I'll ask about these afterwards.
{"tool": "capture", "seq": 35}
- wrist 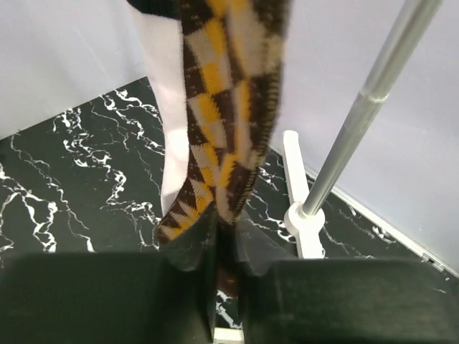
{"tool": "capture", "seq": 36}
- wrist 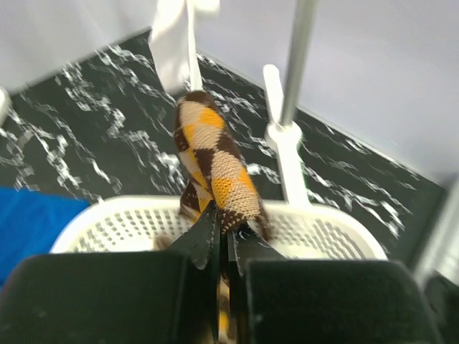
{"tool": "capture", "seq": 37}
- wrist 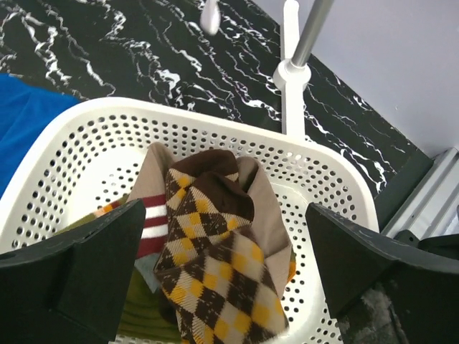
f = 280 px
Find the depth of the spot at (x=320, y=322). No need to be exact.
Around 31cm.
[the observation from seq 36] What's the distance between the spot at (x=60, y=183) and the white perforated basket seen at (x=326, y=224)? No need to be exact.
Around 40cm.
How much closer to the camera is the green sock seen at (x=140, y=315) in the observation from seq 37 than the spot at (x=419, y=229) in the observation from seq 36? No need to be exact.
16cm.
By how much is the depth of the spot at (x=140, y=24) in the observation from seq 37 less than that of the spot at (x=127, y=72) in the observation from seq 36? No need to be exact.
13cm.
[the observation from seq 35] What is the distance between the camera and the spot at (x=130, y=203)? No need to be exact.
Around 44cm.
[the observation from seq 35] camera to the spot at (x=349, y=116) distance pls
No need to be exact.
Around 27cm.
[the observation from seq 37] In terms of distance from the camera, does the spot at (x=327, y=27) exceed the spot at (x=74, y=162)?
Yes.
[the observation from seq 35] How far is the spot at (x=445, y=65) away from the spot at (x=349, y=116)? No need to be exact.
Around 18cm.
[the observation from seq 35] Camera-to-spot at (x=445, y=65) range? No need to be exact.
Around 34cm.
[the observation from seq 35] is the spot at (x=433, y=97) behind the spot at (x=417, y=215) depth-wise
No.
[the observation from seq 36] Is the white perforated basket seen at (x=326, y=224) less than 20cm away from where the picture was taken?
No.
